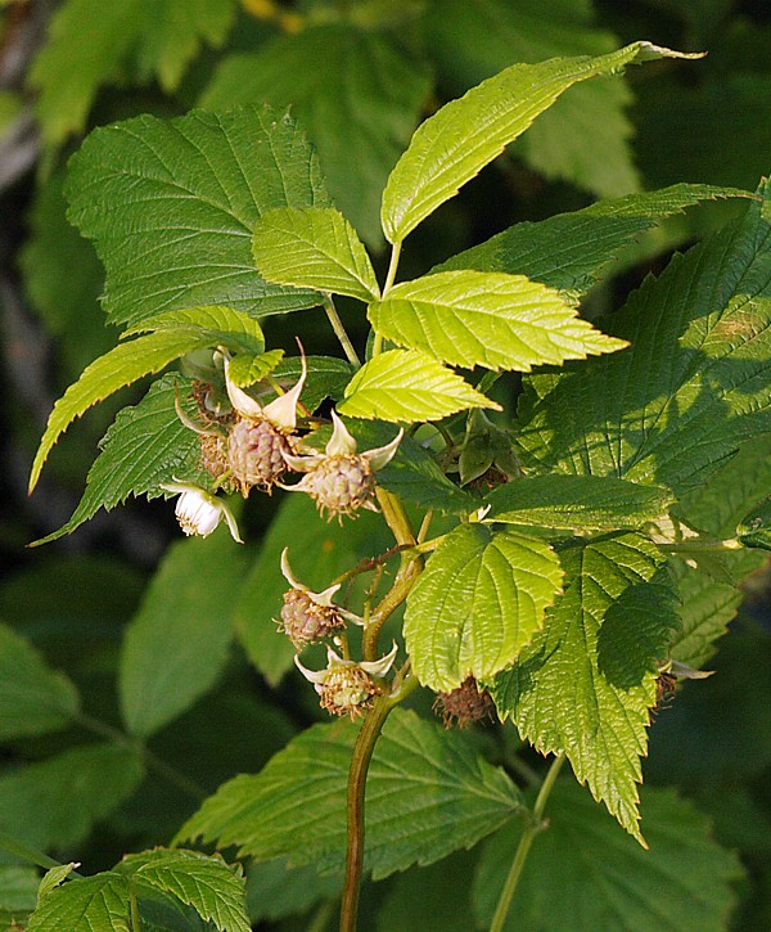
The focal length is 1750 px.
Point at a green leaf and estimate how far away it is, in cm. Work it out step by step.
Position in the image: (391, 804)
Edges: (180, 829), (514, 786)
Size in pixels = √((514 - 180)² + (829 - 786)²) = 337 px
True size ≈ 6.4 cm
Distance from the camera = focal length × true size / size in pixels = 1750 × 6.4 / 337 = 33.2 cm
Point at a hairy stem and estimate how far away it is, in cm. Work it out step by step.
Position in the image: (341, 332)
Edges: (324, 296), (357, 368)
Size in pixels = √((357 - 324)² + (368 - 296)²) = 79 px
True size ≈ 1.2 cm
Distance from the camera = focal length × true size / size in pixels = 1750 × 1.2 / 79 = 26.6 cm
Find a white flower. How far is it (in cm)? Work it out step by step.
Position in the image: (201, 510)
Edges: (161, 483), (242, 540)
Size in pixels = √((242 - 161)² + (540 - 483)²) = 99 px
True size ≈ 1.5 cm
Distance from the camera = focal length × true size / size in pixels = 1750 × 1.5 / 99 = 26.5 cm
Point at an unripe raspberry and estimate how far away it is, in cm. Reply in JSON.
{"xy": [341, 483], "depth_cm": 23.6}
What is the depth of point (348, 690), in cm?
26.1
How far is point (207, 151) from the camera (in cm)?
30.2
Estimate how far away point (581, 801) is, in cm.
42.1
